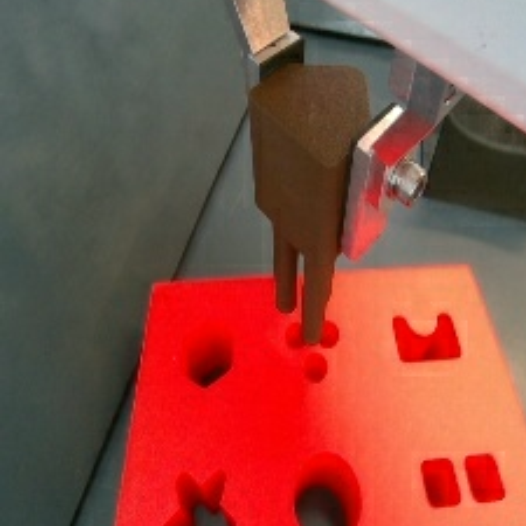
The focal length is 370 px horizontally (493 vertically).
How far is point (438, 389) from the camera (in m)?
0.223
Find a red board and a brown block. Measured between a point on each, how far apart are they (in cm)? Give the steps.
Red board: pixel (421, 433), depth: about 20.9 cm
Brown block: pixel (307, 122), depth: about 11.5 cm
Offset across the image: about 12.7 cm
Depth offset = 20.9 - 11.5 = 9.4 cm
Straight-line distance = sqrt(offset across the image^2 + depth offset^2) = sqrt(12.7^2 + 9.4^2) = 15.8 cm
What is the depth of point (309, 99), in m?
0.120
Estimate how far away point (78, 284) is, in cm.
25.1
